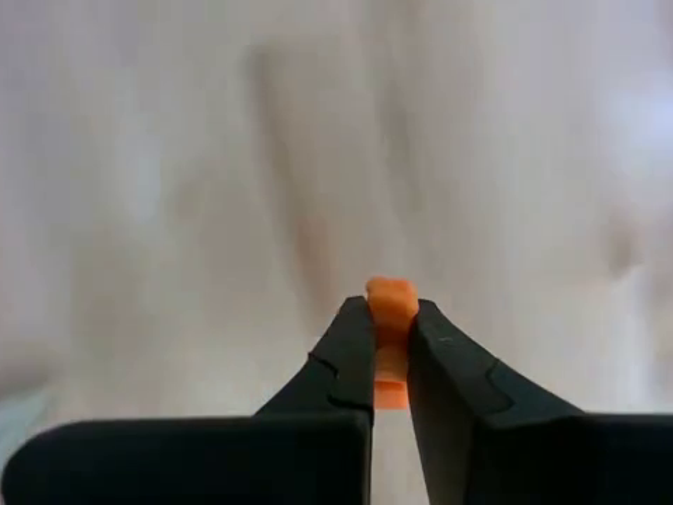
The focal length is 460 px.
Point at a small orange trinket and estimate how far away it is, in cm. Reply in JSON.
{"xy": [391, 305], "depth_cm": 9.8}
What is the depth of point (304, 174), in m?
0.157
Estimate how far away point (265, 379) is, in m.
0.161
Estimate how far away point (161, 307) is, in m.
0.153
